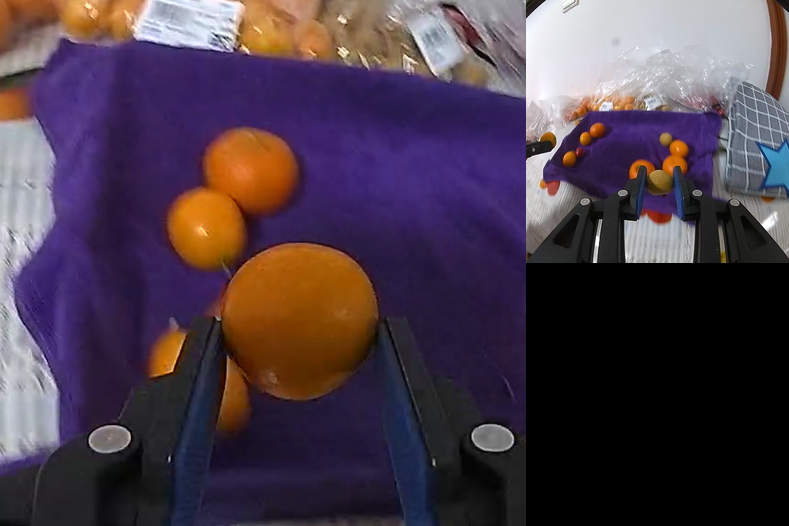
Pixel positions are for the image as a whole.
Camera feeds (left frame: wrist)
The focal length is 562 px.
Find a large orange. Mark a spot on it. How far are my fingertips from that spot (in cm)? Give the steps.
Where the fingertips would meet: pixel (296, 334), depth ≈ 13.1 cm
Large orange: pixel (301, 319), depth ≈ 11.2 cm
Forward = object depth − fingertip depth = 11.2 − 13.1 = -1.9 cm
Right of the fingertips ≈ 0.1 cm
Down from the fingertips ≈ -0.8 cm
Straight-line distance = √(forward² + right² + down²) = √((-1.9)² + 0.1² + (-0.8)²) = 2.1 cm
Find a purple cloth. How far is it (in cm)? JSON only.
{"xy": [399, 142], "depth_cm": 31.3}
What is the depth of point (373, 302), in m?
0.121
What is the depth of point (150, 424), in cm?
8.1
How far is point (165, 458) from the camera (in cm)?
7.4
